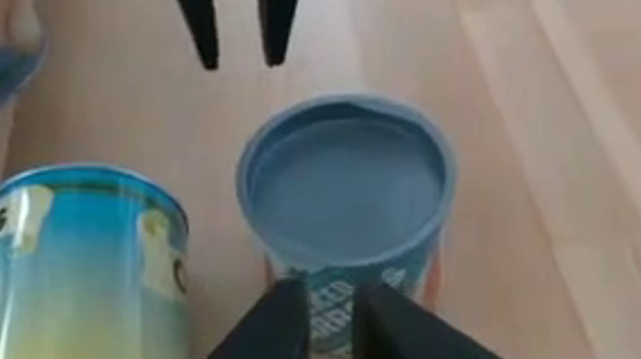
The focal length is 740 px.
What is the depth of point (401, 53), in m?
0.329
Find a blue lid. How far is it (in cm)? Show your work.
Location: (346, 169)
Edge pixels: (237, 181), (453, 181)
Size in pixels = 453 - 237 = 216 px
True size ~ 6.4 cm
Depth = focal length * true size / size in pixels = 740 * 6.4 / 216 = 21.9 cm
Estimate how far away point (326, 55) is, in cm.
33.5
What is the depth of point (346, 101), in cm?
23.5
